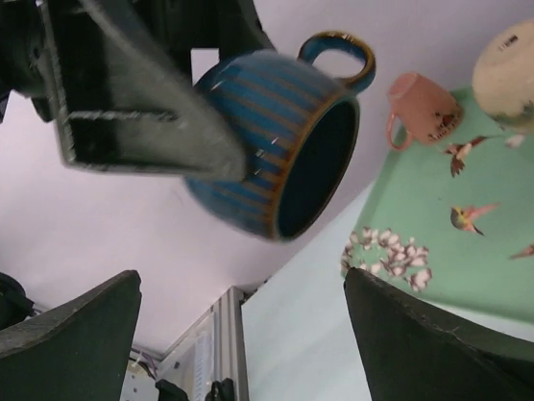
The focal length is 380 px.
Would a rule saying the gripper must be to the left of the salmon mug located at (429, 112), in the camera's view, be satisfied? yes
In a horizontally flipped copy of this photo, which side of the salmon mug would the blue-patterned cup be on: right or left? right
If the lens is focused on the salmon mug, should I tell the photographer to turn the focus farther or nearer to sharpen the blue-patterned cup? nearer
